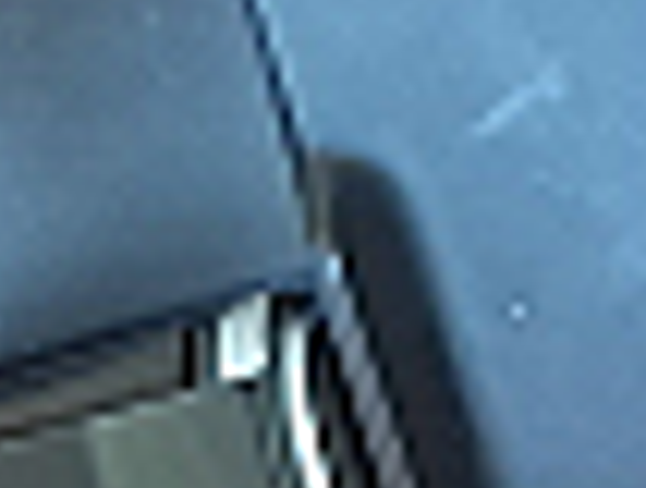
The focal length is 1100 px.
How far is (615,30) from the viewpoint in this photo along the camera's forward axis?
410 mm

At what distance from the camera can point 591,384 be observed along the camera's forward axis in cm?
38.4

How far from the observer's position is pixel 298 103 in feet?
1.452

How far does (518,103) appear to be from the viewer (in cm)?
41.4

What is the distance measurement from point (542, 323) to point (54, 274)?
0.716 feet

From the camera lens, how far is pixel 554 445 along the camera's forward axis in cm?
38.1

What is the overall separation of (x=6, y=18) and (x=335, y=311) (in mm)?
267

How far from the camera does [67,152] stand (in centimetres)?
50.4

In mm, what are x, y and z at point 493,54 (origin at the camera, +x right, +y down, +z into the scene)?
(64, -72, 421)

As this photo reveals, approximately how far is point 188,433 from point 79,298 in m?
0.199

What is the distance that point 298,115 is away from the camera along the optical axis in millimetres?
441

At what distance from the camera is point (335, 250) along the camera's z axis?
1.313ft

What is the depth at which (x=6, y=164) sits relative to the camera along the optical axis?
1.684 ft

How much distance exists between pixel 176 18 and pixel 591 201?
0.683 feet

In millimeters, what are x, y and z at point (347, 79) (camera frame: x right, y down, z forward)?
(9, -66, 438)

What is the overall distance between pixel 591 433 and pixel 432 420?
0.053m

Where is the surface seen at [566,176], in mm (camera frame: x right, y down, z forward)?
(87, -25, 404)
